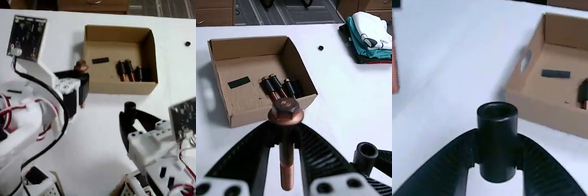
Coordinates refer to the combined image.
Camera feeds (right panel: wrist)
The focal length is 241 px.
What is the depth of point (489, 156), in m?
0.133
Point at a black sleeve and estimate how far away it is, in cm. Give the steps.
Location: (496, 135)
Endpoints: (493, 102), (499, 182)
Size in pixels = √((499 − 493)² + (182 − 102)²) = 80 px
Physical size ≈ 4.6 cm
Distance = focal length × physical size / size in pixels = 241 × 4.6 / 80 = 13.9 cm
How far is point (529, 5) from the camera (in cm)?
57.4
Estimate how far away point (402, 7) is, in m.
0.639
